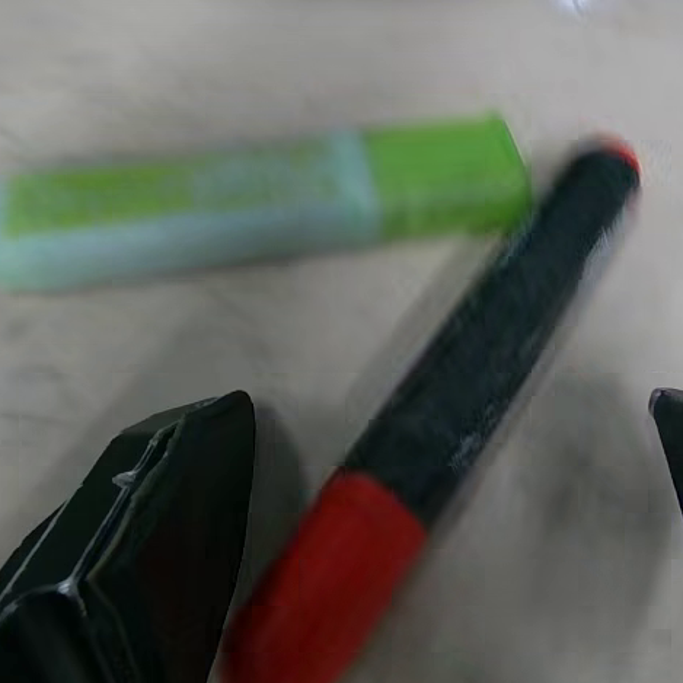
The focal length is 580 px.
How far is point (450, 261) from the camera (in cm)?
11.8
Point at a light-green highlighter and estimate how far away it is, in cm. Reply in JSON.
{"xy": [57, 229], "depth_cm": 10.0}
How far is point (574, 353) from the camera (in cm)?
11.0
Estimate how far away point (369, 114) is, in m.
0.136
